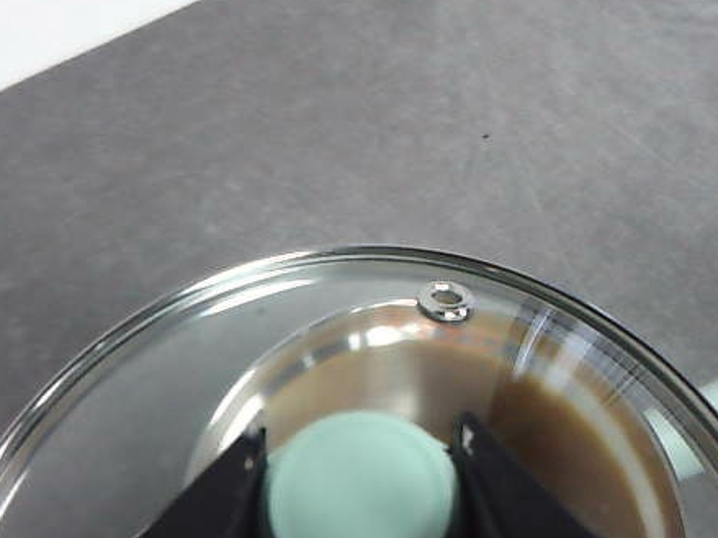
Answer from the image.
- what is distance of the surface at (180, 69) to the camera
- Roughly 58.7 cm
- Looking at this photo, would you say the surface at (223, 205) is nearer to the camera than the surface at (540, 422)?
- No
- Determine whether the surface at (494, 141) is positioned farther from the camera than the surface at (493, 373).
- Yes
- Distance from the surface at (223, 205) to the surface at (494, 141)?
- Roughly 20.5 cm
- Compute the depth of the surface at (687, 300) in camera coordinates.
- Roughly 46.3 cm
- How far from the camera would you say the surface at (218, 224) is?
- Roughly 48.7 cm
